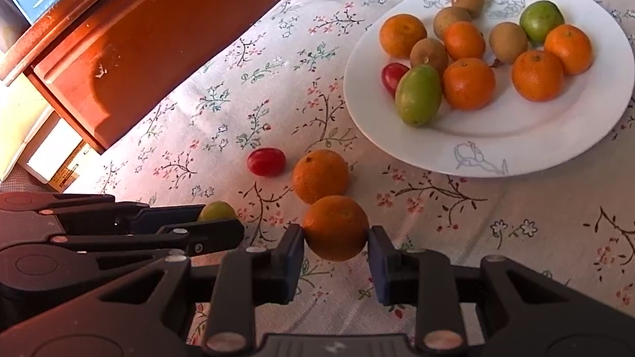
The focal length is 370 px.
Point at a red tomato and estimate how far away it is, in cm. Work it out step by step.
Position in the image: (266, 161)
Opposite edges: (247, 162), (286, 162)
Span in pixels = 286 - 247 = 39 px
Real span ≈ 2.7 cm
Distance from the camera = focal length * real span / span in pixels = 370 * 2.7 / 39 = 25.6 cm
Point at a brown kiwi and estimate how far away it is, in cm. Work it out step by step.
Position in the image: (428, 52)
Opposite edges: (411, 49), (448, 59)
Span in pixels = sqrt((448 - 411)^2 + (59 - 49)^2) = 38 px
Real span ≈ 2.5 cm
Distance from the camera = focal length * real span / span in pixels = 370 * 2.5 / 38 = 24.3 cm
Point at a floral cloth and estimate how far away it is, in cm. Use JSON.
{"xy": [628, 224], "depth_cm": 13.5}
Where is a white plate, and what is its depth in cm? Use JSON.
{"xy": [510, 137], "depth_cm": 18.3}
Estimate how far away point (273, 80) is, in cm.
32.8
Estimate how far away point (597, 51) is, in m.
0.188
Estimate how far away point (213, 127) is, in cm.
31.5
